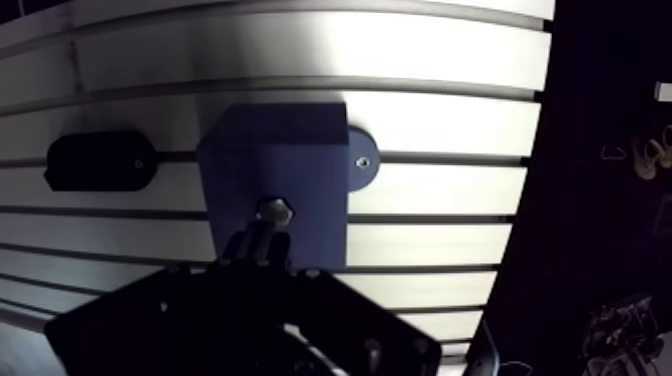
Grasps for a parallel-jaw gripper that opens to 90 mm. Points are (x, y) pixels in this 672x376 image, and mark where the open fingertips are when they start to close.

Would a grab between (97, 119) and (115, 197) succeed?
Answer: Yes

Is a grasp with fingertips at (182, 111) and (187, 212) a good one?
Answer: No

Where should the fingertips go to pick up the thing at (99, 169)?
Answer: [[98, 110], [114, 205]]

